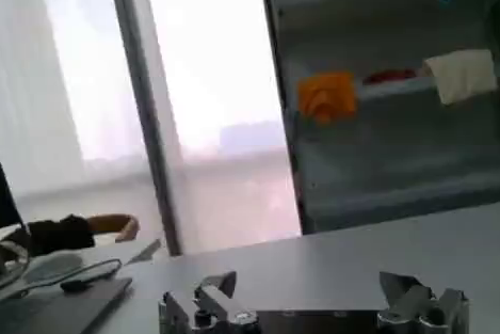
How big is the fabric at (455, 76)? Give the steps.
True size ≈ 19.1 cm
Edge pixels: (436, 81), (493, 68)
Size in the image = sqrt((493 - 436)^2 + (81 - 68)^2) = 58 px
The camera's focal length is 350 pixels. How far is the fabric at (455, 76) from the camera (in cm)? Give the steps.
Distance from the camera = focal length * true size / size in the image = 350 * 19.1 / 58 = 115.3 cm
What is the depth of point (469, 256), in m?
0.437
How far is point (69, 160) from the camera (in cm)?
183.0
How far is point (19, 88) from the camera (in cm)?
177.9
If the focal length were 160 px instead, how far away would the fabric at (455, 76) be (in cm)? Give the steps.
Distance from the camera = focal length * true size / size in the image = 160 * 19.1 / 58 = 52.7 cm
